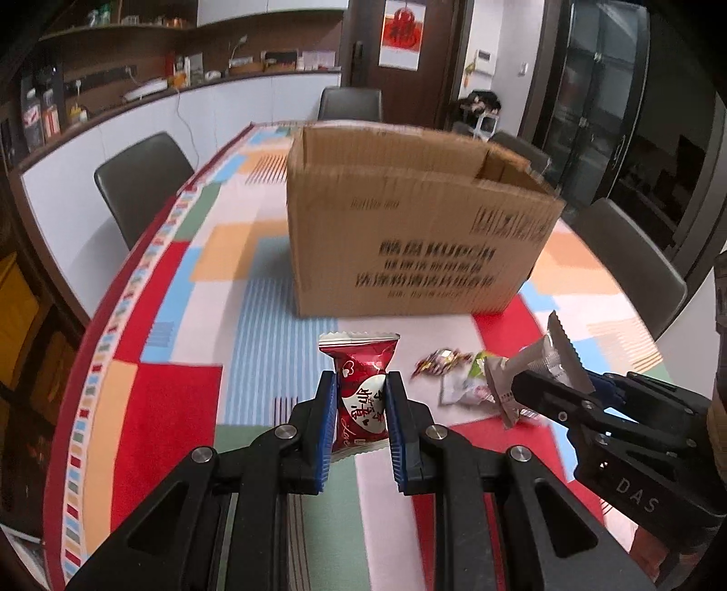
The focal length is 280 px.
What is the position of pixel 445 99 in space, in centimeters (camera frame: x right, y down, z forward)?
(70.9, -176.6, 177.9)

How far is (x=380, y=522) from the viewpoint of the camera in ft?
0.496

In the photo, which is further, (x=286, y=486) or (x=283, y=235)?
(x=283, y=235)

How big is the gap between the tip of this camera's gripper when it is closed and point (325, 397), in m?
0.037

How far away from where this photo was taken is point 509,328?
279 millimetres

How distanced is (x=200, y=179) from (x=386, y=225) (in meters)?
0.503

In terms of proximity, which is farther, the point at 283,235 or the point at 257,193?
the point at 257,193

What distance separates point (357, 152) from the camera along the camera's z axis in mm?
269

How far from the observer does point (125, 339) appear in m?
0.218

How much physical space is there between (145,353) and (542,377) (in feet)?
1.056

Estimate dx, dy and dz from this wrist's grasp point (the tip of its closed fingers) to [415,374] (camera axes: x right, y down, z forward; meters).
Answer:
(0.047, 0.021, 0.100)

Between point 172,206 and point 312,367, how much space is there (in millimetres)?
407

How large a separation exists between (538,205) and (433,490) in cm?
21.3

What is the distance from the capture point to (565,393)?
101 millimetres

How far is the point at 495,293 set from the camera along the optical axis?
0.260 metres

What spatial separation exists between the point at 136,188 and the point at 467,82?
234.8 centimetres

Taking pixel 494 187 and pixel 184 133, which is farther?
pixel 184 133

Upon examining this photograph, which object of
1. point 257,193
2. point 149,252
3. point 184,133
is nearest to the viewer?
point 149,252

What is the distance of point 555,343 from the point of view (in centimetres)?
12.3

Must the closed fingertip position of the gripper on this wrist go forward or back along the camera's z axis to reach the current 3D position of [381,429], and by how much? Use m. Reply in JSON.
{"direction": "back", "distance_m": 0.020}

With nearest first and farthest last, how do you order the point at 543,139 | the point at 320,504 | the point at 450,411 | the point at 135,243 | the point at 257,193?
1. the point at 320,504
2. the point at 450,411
3. the point at 257,193
4. the point at 135,243
5. the point at 543,139

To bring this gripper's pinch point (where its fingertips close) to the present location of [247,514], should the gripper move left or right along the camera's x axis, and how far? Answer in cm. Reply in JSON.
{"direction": "left", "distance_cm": 2.4}

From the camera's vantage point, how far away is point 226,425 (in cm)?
18.7

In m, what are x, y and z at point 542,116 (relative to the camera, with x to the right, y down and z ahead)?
(1.211, -1.286, 1.220)

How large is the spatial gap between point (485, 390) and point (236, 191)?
19.44 inches

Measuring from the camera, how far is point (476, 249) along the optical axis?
212 millimetres

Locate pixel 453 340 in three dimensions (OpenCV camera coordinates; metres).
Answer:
(0.091, 0.030, 0.261)
